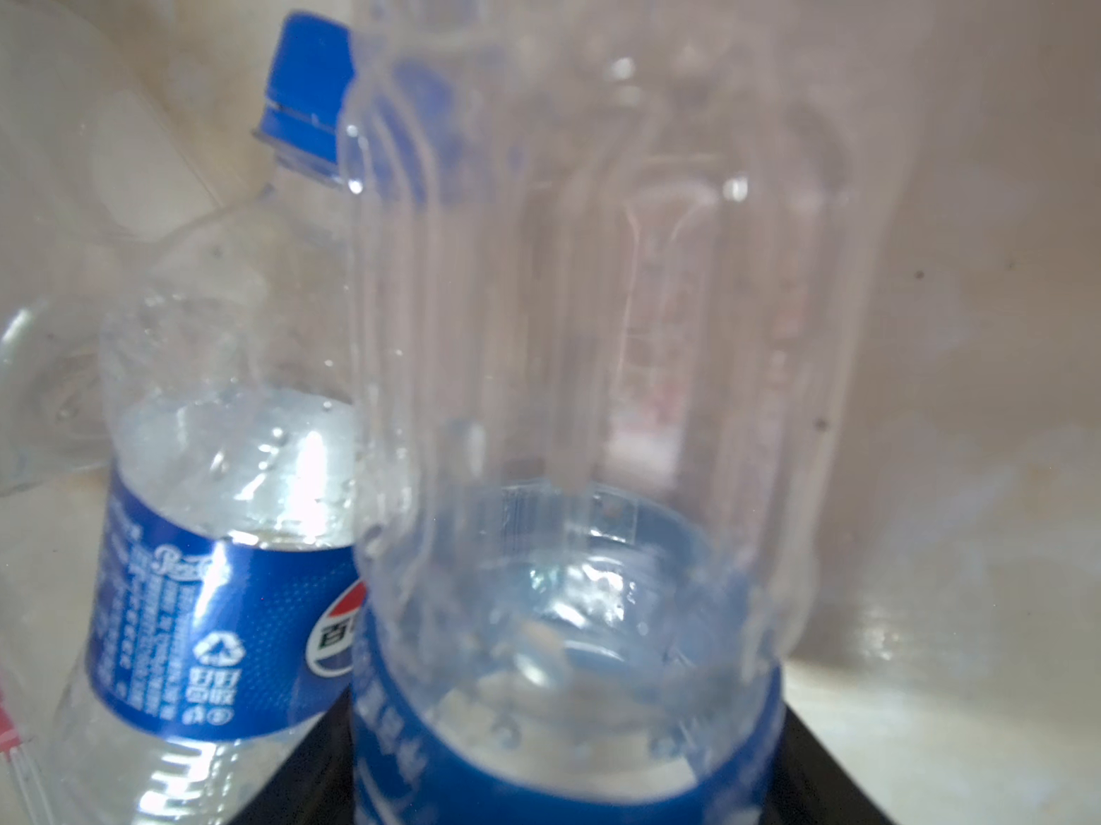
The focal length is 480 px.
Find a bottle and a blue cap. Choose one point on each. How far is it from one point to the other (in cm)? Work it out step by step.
Bottle: at (229, 592), depth ~ 7.4 cm
Blue cap: at (313, 63), depth ~ 6.9 cm
Offset across the image ~ 7.6 cm
Depth offset = 7.4 - 6.9 = 0.5 cm
Straight-line distance = sqrt(offset across the image**2 + depth offset**2) = sqrt(7.6**2 + 0.5**2) = 7.6 cm
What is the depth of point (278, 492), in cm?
7.4
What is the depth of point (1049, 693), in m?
0.08
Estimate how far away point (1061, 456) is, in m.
0.07
